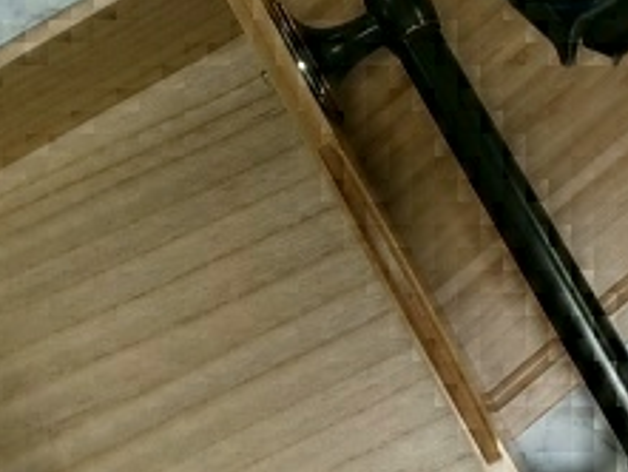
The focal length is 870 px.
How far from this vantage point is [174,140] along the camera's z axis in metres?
0.449

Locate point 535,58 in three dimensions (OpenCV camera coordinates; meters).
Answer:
(0.111, -0.089, 0.428)

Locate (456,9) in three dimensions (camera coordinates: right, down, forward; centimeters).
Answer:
(7.2, -11.5, 44.0)

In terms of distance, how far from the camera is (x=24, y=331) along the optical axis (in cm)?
45.5

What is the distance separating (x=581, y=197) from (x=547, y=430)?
0.376ft

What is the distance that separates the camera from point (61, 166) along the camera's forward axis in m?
0.459

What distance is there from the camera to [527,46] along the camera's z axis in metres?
0.430

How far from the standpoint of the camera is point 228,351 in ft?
1.420

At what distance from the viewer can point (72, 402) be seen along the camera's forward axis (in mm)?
447

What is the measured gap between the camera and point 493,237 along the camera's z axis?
42.0 cm

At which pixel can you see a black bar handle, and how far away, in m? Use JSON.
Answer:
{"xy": [510, 237], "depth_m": 0.359}

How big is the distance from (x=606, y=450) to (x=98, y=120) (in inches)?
11.80

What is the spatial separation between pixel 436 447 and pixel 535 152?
0.150 meters

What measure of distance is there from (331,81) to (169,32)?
0.086 meters

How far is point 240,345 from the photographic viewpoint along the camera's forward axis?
1.418 ft
